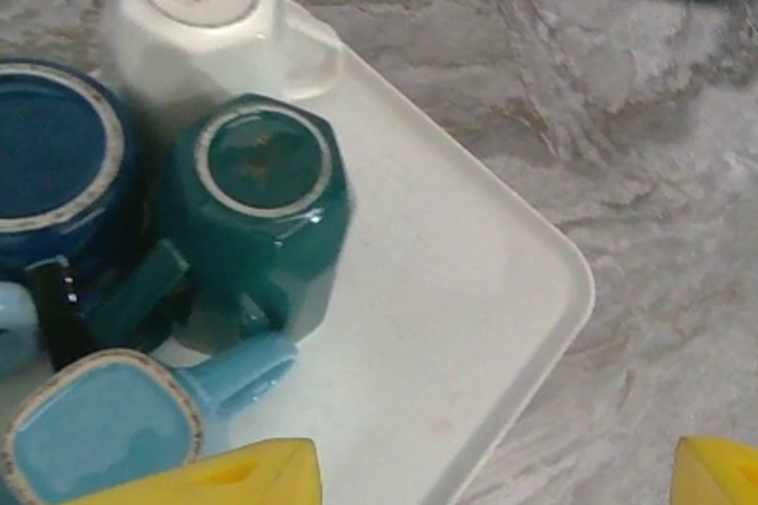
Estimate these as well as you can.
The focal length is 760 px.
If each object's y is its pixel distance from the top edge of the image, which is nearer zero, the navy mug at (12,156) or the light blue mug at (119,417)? the navy mug
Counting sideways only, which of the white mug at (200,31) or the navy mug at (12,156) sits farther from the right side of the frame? the navy mug
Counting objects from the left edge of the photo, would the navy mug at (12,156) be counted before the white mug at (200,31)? yes
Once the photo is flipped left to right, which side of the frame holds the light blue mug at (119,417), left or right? right
